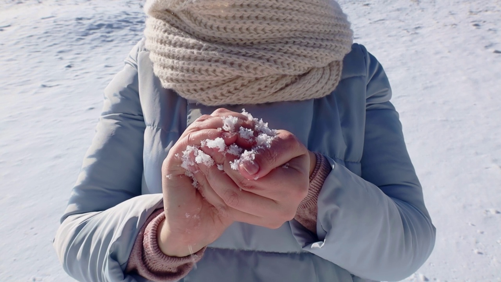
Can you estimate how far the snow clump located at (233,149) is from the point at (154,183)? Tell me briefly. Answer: Around 20.0 cm.
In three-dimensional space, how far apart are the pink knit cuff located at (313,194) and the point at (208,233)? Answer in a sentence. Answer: The distance is about 12.7 cm.
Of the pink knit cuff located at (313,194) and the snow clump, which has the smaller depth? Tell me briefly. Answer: the snow clump
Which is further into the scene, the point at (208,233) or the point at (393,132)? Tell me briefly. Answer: the point at (393,132)
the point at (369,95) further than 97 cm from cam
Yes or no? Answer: no
